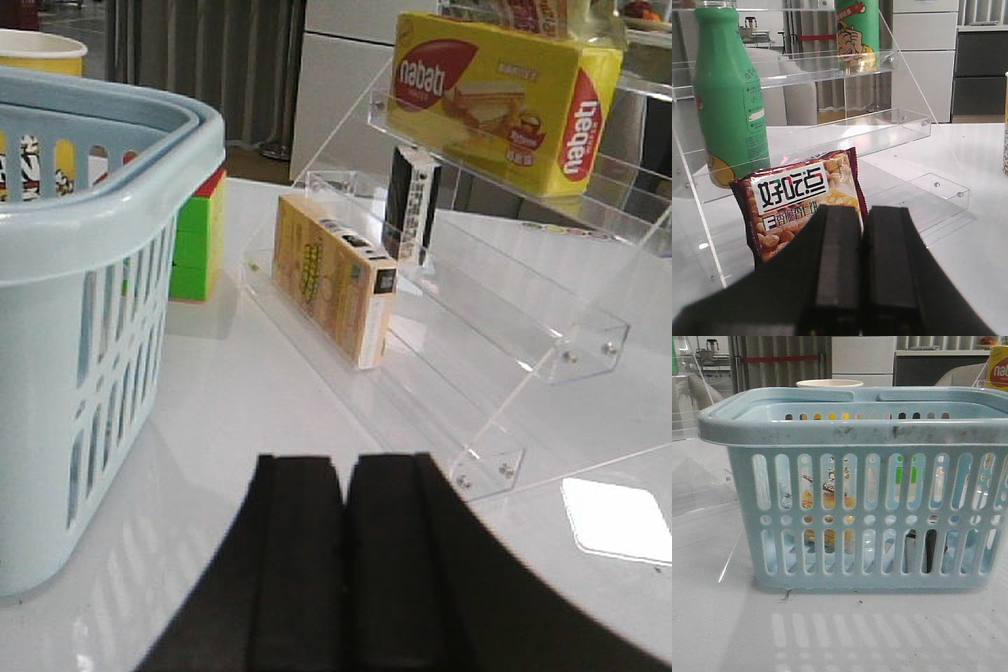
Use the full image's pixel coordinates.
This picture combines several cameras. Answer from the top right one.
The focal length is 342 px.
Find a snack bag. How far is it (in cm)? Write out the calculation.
Location: (799, 203)
Endpoints: (745, 221), (860, 187)
Size in pixels = √((860 - 745)² + (221 - 187)²) = 120 px
Physical size ≈ 13.2 cm
Depth = focal length × physical size / size in pixels = 342 × 13.2 / 120 = 37.6 cm
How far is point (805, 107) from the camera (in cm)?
163.9
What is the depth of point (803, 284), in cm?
7.3
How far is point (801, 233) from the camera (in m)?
0.096
